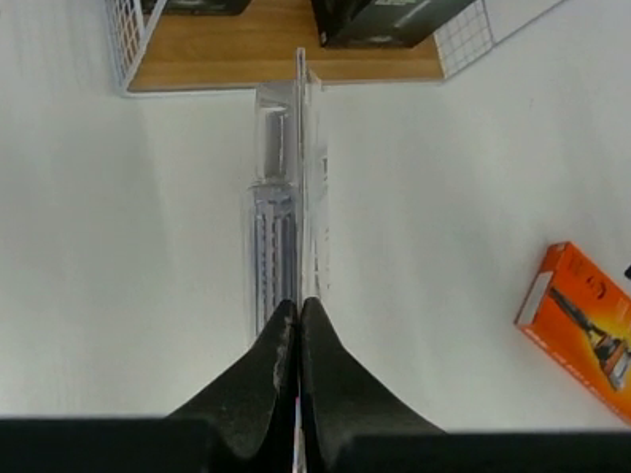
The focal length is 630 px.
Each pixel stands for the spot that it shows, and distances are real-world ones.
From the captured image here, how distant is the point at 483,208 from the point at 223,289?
0.268 metres

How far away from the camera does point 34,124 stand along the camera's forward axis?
416 millimetres

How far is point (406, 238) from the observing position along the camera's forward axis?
53.8 cm

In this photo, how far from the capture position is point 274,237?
14.5 centimetres

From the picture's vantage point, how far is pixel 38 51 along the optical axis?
0.427m

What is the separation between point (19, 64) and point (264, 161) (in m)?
0.348

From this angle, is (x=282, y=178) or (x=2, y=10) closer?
(x=282, y=178)

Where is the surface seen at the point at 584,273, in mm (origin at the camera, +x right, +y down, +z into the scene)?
(256, 36, 598)

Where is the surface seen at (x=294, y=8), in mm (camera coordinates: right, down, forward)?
(-17, -189, 513)

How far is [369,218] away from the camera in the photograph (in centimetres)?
52.6

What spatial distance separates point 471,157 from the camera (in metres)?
0.590

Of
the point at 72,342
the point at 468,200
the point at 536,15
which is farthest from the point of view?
the point at 536,15

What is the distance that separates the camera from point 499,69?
630 mm

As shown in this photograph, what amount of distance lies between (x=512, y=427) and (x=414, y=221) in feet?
0.667

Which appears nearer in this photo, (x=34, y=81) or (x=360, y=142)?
(x=34, y=81)

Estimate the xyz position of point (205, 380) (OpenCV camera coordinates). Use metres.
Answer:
(-0.078, 0.102, 0.438)

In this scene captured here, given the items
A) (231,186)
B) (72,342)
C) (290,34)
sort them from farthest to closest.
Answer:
(290,34) → (231,186) → (72,342)

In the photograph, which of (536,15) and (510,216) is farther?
(536,15)

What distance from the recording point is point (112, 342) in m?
0.414

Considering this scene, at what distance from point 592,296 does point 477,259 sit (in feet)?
0.408

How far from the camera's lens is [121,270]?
426 millimetres

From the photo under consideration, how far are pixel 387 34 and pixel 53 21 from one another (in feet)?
0.849

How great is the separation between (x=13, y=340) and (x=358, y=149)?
30.4 centimetres
